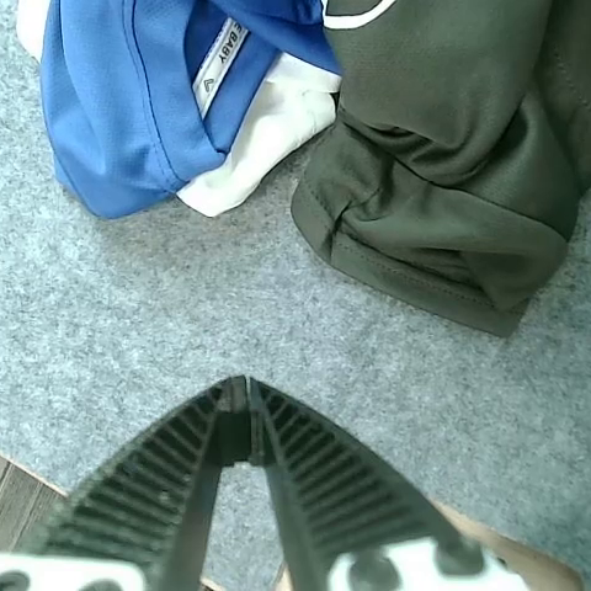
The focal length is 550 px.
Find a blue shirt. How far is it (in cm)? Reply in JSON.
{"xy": [122, 97], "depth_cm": 21.9}
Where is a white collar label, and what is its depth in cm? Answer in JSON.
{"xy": [214, 63], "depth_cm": 21.7}
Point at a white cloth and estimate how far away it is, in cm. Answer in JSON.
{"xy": [256, 136], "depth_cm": 23.4}
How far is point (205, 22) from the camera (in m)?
0.21
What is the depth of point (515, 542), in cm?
24.5
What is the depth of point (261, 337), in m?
0.26
